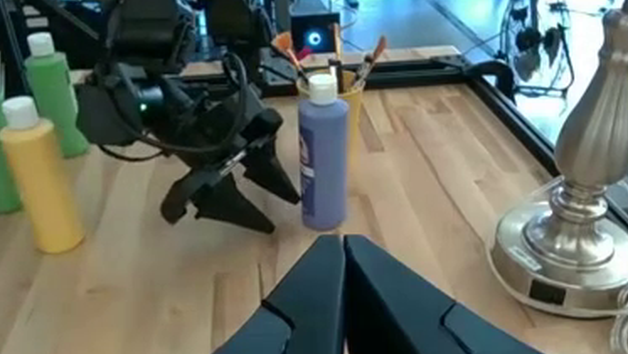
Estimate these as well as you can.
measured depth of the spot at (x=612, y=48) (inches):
16
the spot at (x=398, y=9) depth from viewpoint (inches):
154
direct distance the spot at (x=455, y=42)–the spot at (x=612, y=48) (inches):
119
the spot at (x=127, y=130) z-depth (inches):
19
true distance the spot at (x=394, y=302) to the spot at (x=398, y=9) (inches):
161
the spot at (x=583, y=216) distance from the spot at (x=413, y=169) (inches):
10
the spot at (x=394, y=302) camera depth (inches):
3
